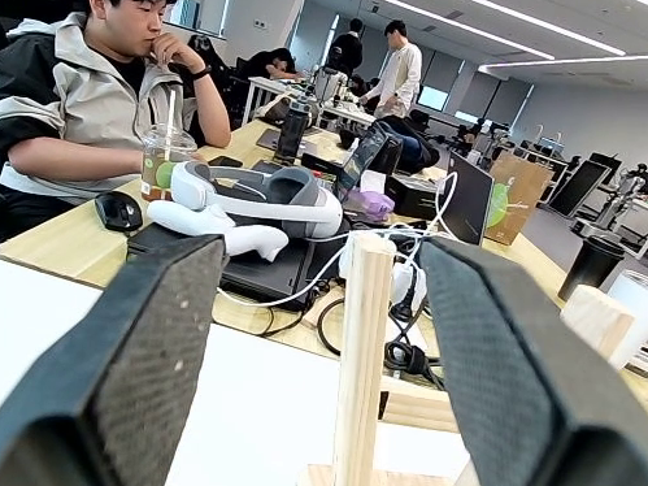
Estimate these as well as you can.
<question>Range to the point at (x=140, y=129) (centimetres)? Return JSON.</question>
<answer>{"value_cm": 97.6}</answer>
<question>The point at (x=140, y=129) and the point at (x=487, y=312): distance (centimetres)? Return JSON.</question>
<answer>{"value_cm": 107.1}</answer>
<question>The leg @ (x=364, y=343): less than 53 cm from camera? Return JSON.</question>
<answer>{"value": true}</answer>
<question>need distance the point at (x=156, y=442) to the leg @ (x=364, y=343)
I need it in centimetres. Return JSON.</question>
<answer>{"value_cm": 17.8}</answer>
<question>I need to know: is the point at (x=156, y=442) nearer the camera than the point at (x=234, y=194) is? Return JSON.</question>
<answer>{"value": true}</answer>
